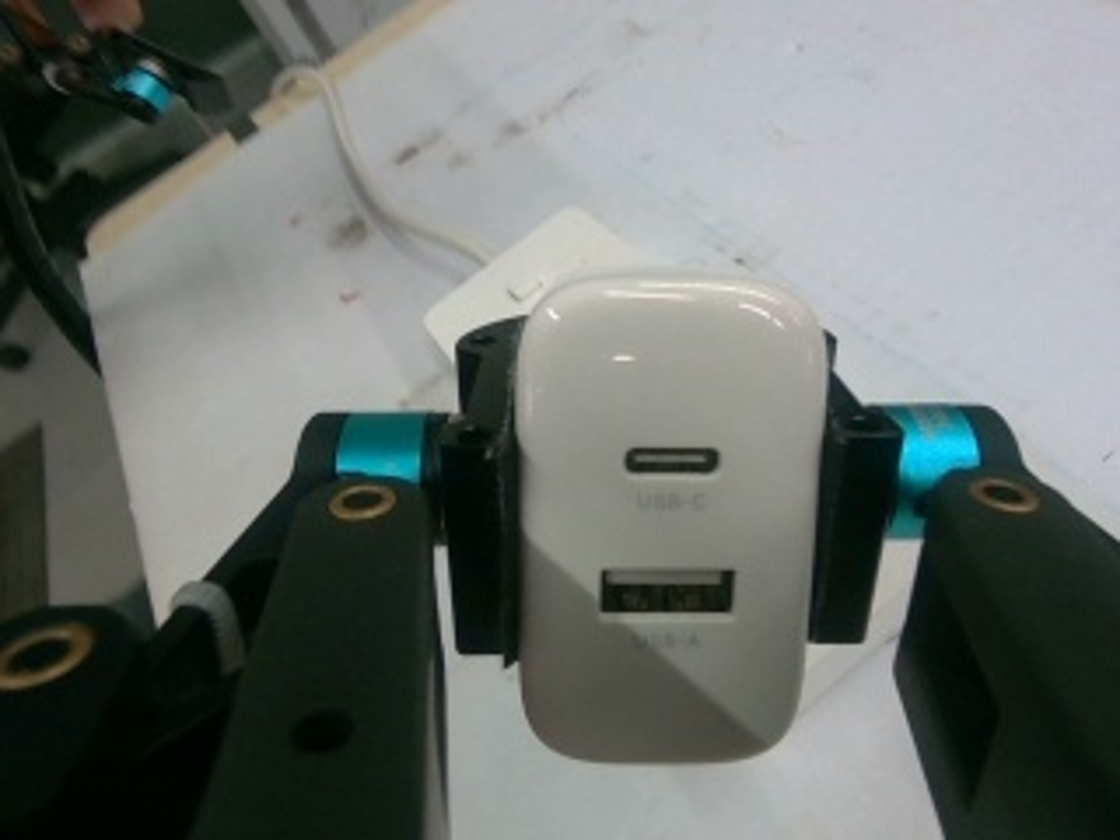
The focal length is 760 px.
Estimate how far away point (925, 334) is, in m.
0.276
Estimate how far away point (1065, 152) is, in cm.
29.9
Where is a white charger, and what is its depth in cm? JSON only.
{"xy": [673, 362], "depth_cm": 8.4}
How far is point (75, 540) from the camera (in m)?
1.308
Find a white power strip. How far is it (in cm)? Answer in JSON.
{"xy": [568, 250], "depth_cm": 32.3}
